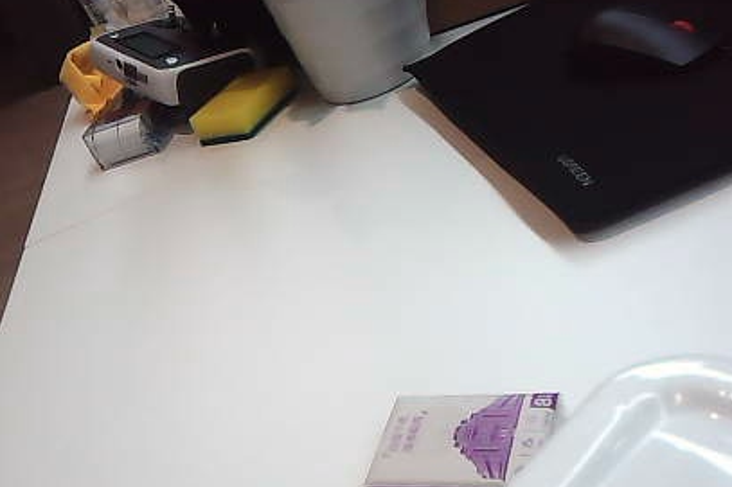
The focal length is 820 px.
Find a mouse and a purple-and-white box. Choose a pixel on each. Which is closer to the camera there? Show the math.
Mouse: pixel (632, 38), depth ≈ 54.5 cm
Purple-and-white box: pixel (448, 455), depth ≈ 33.6 cm
Compare the depths: 33.6 < 54.5
Answer: purple-and-white box
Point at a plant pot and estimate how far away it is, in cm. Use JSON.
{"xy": [348, 8], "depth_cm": 71.6}
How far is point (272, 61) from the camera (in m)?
0.895
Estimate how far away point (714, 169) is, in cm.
45.6
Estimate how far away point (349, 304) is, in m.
0.508
